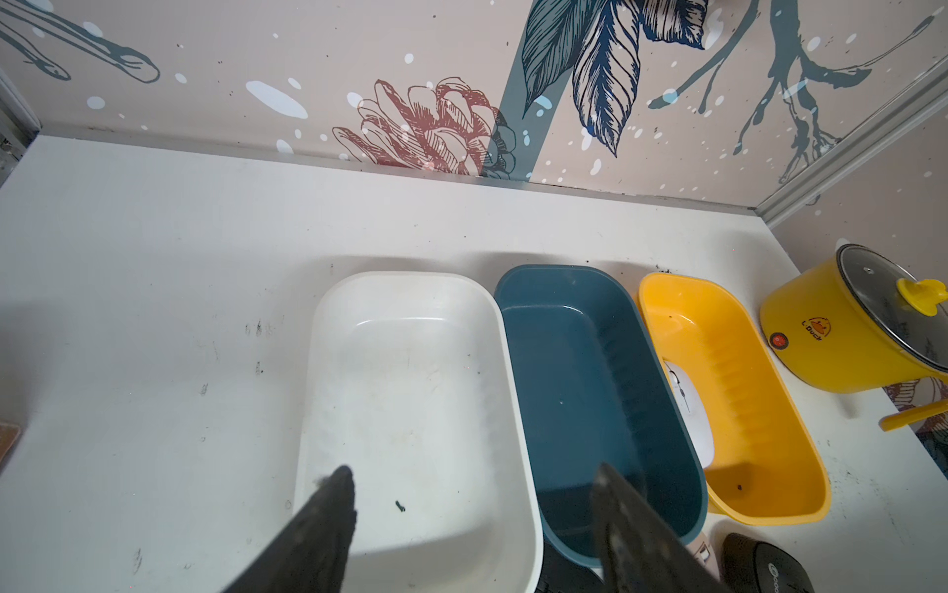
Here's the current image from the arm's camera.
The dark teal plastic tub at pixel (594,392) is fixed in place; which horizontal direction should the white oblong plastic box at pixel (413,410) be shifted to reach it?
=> Right.
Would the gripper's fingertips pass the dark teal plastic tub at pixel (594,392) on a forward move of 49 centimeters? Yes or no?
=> Yes.
